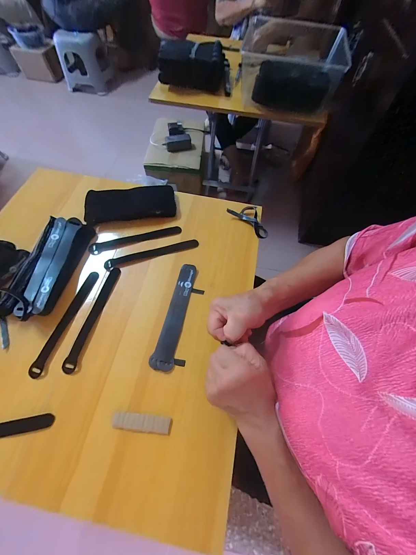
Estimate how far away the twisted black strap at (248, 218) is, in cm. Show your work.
Edge pixels: (228, 208), (264, 238)
Physical span: about 11.1 cm
Apparent span = sqrt((264 - 228)^2 + (238 - 208)^2) = 47 px
Focal length: about 210 px
Depth = focal length * physical span / apparent span = 210 * 11.1 / 47 = 49.6 cm
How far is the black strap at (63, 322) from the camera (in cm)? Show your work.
Edge pixels: (94, 271), (31, 378)
Physical span: about 22.9 cm
Apparent span = sqrt((94 - 31)^2 + (378 - 271)^2) = 124 px
Depth = focal length * physical span / apparent span = 210 * 22.9 / 124 = 38.8 cm
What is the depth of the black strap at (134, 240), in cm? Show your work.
Edge pixels: (88, 250), (180, 227)
Physical span: about 20.7 cm
Apparent span = sqrt((180 - 88)^2 + (250 - 227)^2) = 95 px
Depth = focal length * physical span / apparent span = 210 * 20.7 / 95 = 45.8 cm
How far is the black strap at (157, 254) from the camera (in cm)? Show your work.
Edge pixels: (104, 266), (198, 241)
Physical span: about 20.7 cm
Apparent span = sqrt((198 - 104)^2 + (266 - 241)^2) = 97 px
Depth = focal length * physical span / apparent span = 210 * 20.7 / 97 = 44.8 cm
